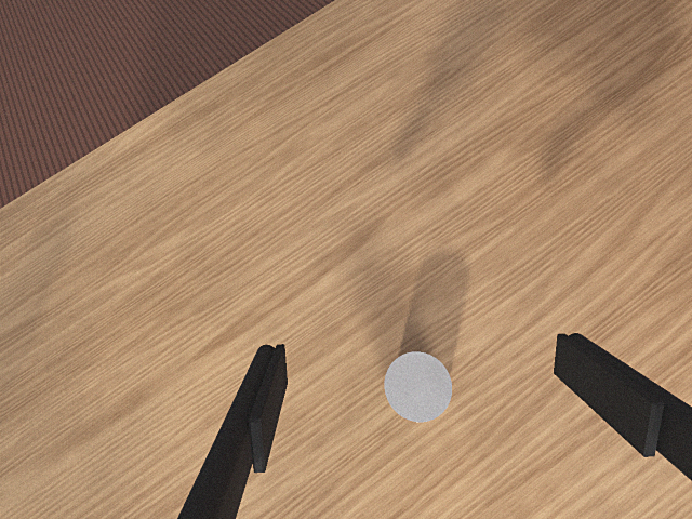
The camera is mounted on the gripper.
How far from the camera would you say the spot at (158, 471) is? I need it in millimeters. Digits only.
174
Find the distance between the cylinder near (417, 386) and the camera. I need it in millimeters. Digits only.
136
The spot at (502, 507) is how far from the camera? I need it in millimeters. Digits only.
145
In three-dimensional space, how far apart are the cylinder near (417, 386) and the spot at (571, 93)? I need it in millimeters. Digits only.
199
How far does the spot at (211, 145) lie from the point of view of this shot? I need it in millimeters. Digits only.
255
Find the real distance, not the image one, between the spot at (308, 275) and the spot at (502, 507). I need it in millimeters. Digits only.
134
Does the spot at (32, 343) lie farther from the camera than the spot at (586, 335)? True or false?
True.
